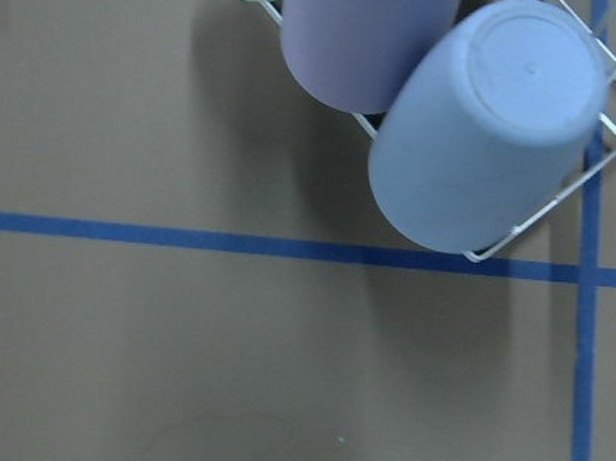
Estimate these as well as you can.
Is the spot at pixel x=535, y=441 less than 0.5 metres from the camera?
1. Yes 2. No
1. Yes
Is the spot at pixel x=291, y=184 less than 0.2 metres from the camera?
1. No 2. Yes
1. No
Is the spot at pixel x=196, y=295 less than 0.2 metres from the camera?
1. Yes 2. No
2. No
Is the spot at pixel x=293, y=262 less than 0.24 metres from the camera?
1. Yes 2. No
2. No
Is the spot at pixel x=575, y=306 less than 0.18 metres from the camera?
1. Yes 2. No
2. No
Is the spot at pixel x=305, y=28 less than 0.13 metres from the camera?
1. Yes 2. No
2. No
